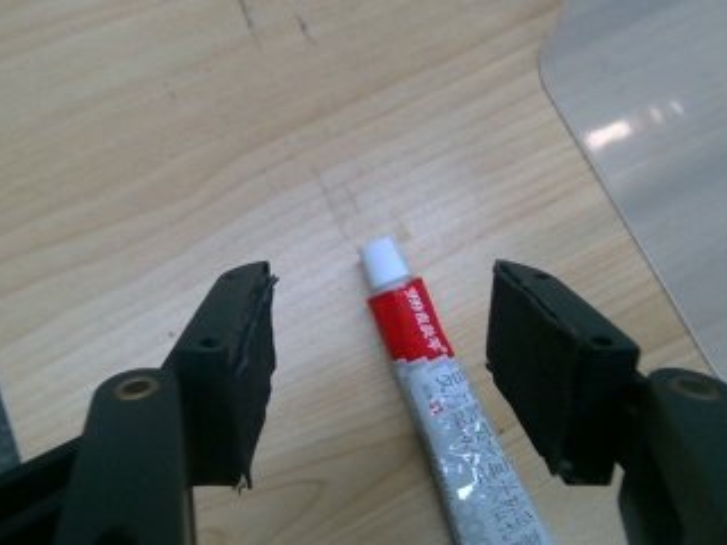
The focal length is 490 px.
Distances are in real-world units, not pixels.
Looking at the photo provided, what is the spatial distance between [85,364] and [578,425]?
0.565ft

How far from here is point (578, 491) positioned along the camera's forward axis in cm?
17.9

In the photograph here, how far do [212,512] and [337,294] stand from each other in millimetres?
91

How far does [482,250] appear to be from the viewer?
0.195m

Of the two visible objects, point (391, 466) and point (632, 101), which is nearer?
point (391, 466)

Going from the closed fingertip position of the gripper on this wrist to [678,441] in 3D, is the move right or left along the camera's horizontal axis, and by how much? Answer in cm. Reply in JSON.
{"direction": "right", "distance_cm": 3.5}

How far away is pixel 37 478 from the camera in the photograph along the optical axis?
0.202 ft

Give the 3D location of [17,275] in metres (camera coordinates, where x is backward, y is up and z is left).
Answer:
(-0.183, -0.001, 0.136)

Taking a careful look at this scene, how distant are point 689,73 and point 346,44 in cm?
14.3

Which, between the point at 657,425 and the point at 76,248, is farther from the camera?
the point at 76,248

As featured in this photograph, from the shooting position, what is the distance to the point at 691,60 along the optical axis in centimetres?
21.5

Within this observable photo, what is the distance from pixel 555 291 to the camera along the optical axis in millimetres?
90

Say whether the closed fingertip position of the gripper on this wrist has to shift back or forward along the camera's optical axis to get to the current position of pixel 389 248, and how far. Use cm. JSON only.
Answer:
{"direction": "forward", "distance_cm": 6.8}

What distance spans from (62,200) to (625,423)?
204 millimetres

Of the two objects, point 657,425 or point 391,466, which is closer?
point 657,425

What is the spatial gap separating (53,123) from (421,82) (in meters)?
0.155

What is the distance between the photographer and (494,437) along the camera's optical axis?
0.170 meters

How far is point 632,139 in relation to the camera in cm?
20.6

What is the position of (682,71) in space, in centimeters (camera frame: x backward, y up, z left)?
(-21.4, 8.4, -13.2)

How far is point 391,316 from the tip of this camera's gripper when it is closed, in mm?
61

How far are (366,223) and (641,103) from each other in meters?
0.124

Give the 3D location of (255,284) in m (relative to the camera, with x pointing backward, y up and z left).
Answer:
(-0.093, -0.002, 0.021)

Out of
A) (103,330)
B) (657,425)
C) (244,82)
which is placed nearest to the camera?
(657,425)

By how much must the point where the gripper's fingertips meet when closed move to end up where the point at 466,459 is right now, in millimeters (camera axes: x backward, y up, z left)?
(-53, -60, -32)

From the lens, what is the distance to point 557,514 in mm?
178

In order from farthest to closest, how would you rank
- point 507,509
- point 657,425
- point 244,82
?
point 244,82, point 507,509, point 657,425

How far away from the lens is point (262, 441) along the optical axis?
0.178 meters
